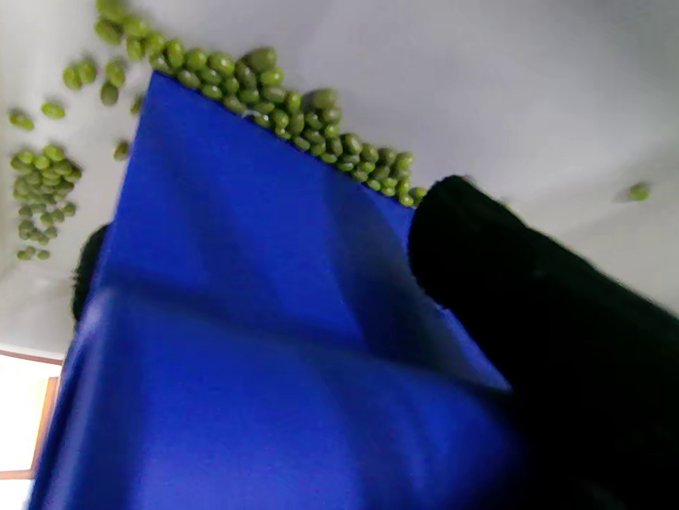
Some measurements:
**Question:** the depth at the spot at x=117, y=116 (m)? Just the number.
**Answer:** 0.104

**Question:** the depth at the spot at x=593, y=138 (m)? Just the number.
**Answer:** 0.119

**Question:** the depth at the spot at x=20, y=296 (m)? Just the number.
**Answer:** 0.181

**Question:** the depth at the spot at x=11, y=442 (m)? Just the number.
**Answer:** 0.320

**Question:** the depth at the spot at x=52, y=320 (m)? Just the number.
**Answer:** 0.188

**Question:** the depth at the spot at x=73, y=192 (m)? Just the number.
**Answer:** 0.134

